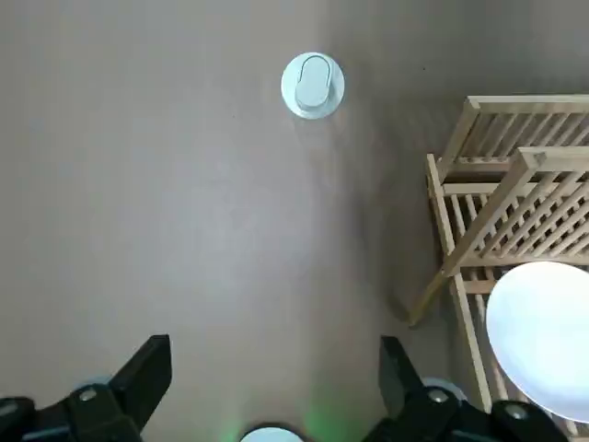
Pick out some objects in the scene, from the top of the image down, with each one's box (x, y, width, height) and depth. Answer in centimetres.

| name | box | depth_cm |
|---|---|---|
| wooden dish rack | [410, 95, 179, 317] | 32.3 |
| white plate | [486, 262, 103, 161] | 45.9 |

